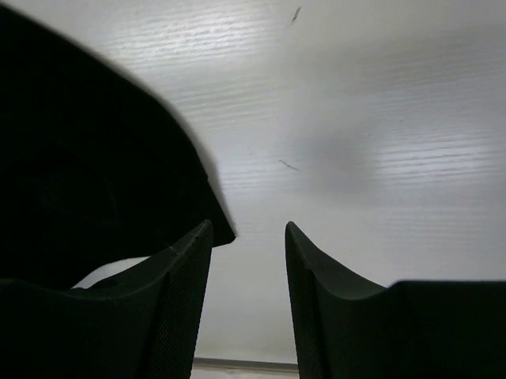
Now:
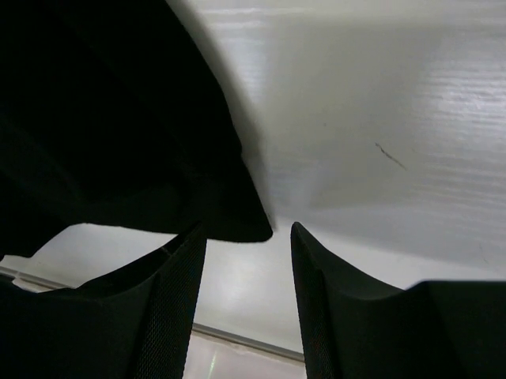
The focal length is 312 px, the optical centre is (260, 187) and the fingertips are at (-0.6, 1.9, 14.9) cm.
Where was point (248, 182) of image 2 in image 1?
[213, 202]
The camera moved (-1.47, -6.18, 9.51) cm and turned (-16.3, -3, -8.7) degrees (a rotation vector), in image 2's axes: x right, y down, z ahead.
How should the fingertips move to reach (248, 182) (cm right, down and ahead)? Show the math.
Same point in image 1: (213, 202)
Lens distortion: small
Without the rotation = (213, 202) rotated by (16.3, 3, 8.7) degrees = (234, 106)
Disparity in y = 106 - 182 = -76 px
Pixels from centre = 106 - 187 = -81 px
Depth = (focal length * move down - pixels from centre * move ahead) / disparity = (312 * (-6.18) - (-81) * 9.51) / (-76) = (-1928.16 - (-770.31)) / (-76) = -1157.85 / (-76) = 15.2 cm
Right of the camera = (x - centre x) * depth / focal length = (248 - 260) * 15.2 / 312 = -0.6 cm
Down from the camera = (y - centre y) * depth / focal length = (182 - 187) * 15.2 / 312 = -0.2 cm
Offset = (right, down, depth) - fingertips = (-0.6, -0.2, 15.2) - (-0.6, 1.9, 14.9) = (0.0, -2.1, 0.3) cm
Between the fingers? no
